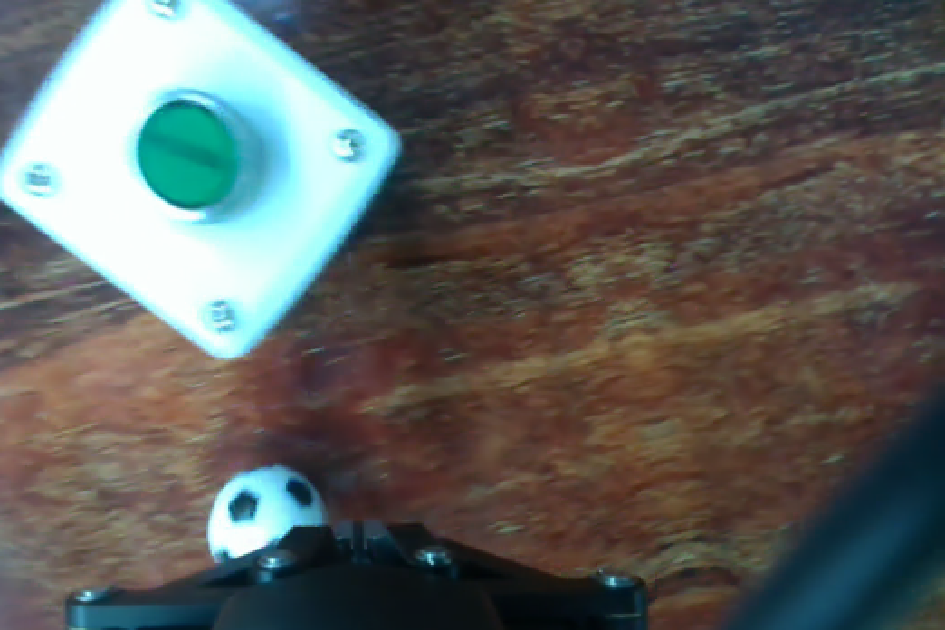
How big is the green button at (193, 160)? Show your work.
Actual span ~ 2.4 cm
Edges: (150, 117), (227, 194)
Apparent span = sqrt((227 - 150)**2 + (194 - 117)**2) = 109 px
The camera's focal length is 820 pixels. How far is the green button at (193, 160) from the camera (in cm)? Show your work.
Depth = focal length * actual span / apparent span = 820 * 2.4 / 109 = 18.1 cm
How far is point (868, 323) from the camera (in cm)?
27.3
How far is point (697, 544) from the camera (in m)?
0.278
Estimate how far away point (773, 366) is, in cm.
27.4
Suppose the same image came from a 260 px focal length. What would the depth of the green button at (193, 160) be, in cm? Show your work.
Depth = focal length * actual span / apparent span = 260 * 2.4 / 109 = 5.7 cm
